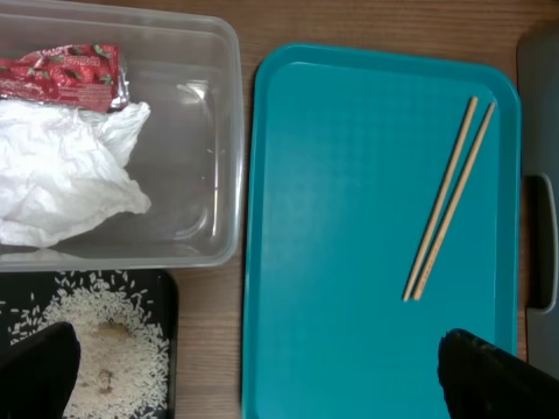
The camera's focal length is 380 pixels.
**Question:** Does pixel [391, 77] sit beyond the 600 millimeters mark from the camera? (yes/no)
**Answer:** No.

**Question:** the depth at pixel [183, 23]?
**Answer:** Looking through the camera, pixel [183, 23] is about 277 millimeters away.

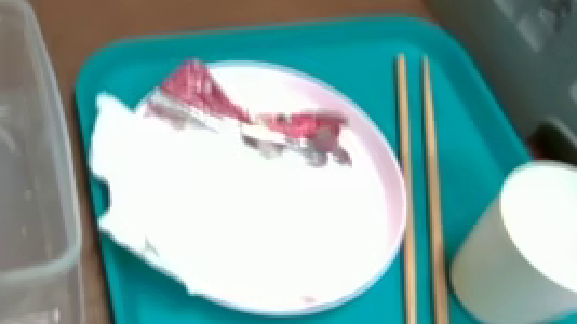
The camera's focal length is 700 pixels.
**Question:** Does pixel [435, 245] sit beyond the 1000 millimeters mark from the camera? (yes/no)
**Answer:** No.

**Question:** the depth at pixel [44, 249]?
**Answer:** Looking through the camera, pixel [44, 249] is about 414 millimeters away.

